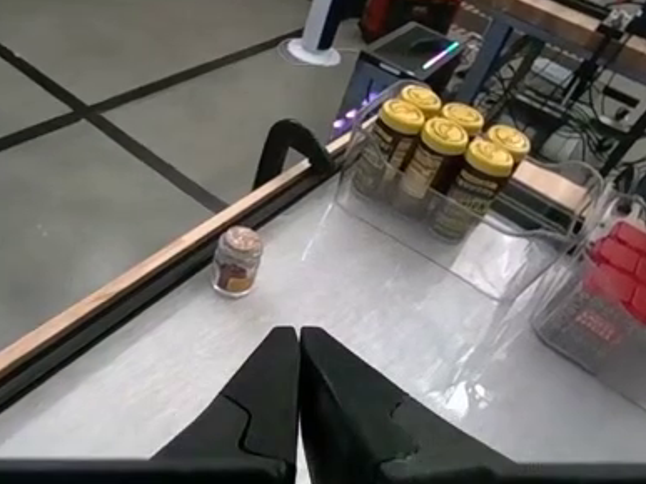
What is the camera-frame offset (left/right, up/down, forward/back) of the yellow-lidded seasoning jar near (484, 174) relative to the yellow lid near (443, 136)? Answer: right: 4.1 centimetres / down: 4.1 centimetres / back: 0.7 centimetres
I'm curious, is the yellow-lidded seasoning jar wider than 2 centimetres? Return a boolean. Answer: true
